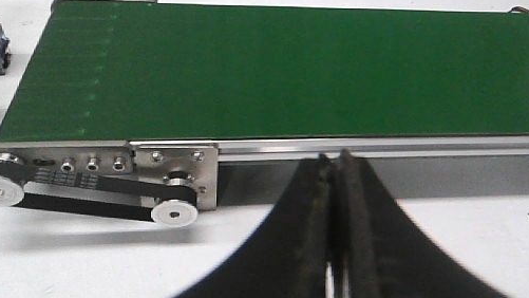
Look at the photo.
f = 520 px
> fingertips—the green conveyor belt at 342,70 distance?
288 millimetres
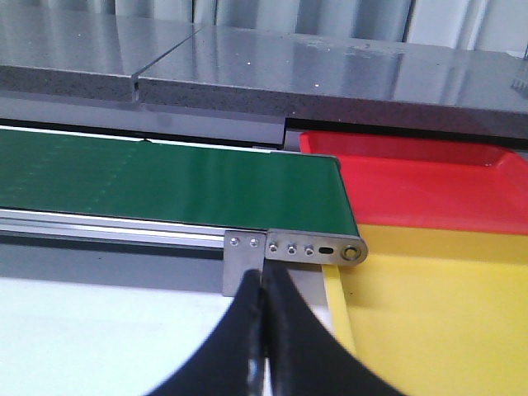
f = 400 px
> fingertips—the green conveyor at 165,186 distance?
273 millimetres
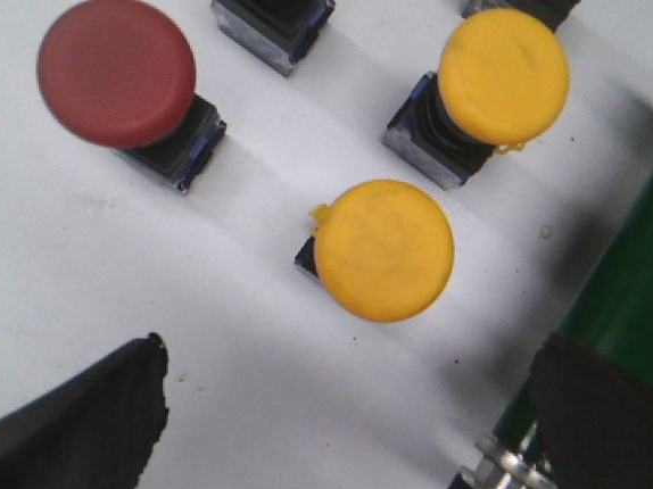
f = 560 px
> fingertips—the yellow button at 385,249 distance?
48 millimetres
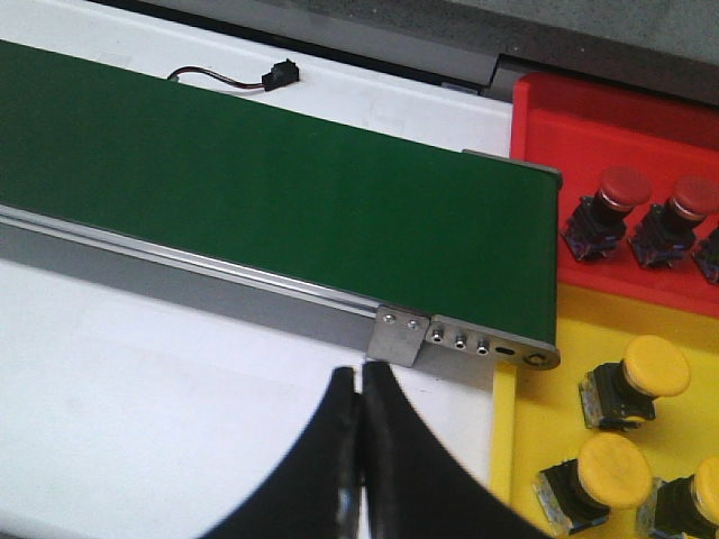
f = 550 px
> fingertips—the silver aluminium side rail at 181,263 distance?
268 millimetres
